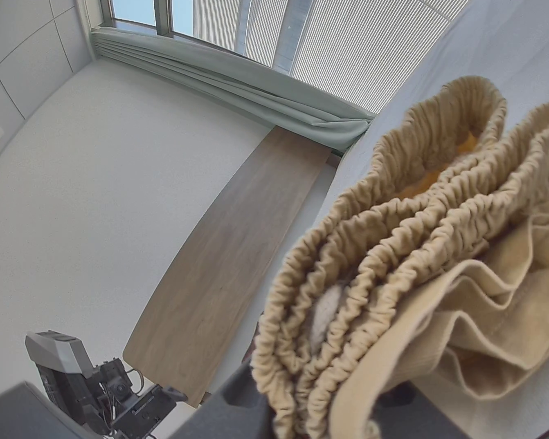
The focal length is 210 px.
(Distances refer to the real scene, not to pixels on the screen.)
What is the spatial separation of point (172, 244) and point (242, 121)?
33.15 inches

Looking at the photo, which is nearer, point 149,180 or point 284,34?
point 284,34

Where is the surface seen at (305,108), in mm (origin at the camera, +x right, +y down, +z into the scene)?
(149, -592, 1049)

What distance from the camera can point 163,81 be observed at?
1357 millimetres

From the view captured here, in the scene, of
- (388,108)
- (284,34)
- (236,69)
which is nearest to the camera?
(388,108)

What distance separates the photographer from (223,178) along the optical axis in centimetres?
113.1

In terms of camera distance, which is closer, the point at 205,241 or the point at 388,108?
the point at 388,108

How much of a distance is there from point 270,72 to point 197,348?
1.34 m

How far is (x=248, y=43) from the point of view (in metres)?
1.02

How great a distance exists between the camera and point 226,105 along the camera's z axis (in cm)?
130.4

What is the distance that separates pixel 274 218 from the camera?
1.04m

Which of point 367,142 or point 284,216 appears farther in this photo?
point 284,216

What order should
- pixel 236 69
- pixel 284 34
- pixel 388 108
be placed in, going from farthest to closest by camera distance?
pixel 236 69 → pixel 284 34 → pixel 388 108

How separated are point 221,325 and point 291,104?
1.12 meters

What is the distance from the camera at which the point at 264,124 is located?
50.76 inches

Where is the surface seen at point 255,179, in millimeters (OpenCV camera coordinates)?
(-103, -208, 1117)

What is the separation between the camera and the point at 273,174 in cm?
113.7

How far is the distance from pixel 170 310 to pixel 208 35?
1568 millimetres

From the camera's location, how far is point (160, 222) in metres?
1.01

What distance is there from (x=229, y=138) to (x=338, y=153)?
662mm

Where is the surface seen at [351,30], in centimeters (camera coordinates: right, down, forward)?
(30.4, -85.3, 70.5)

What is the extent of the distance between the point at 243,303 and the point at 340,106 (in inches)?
41.50

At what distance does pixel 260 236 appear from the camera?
1.00 metres
